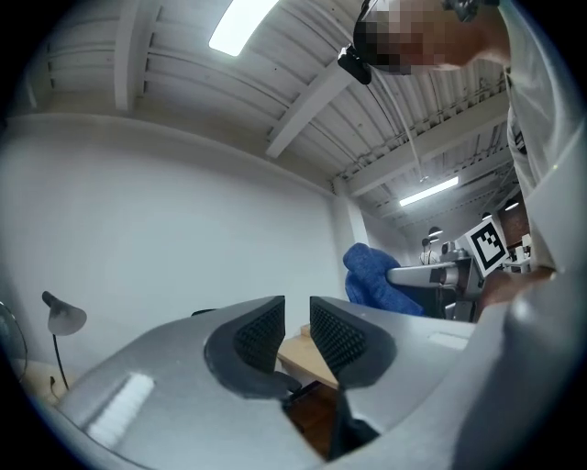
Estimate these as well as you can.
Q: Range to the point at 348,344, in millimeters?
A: I'd say 61 mm.
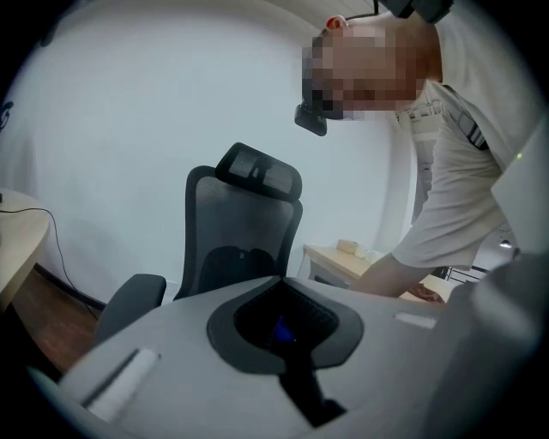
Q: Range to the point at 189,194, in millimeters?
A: I'd say 323 mm.
